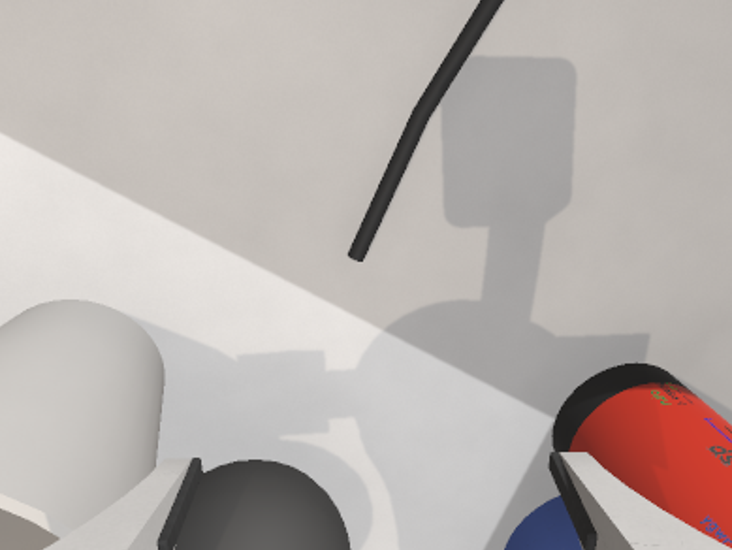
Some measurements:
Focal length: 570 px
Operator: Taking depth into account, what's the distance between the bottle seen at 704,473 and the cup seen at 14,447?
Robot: 18.6 centimetres.
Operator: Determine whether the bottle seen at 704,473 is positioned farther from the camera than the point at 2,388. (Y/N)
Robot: Y.
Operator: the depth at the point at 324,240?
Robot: 19.4 centimetres.
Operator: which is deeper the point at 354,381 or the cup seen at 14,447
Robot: The point at 354,381.
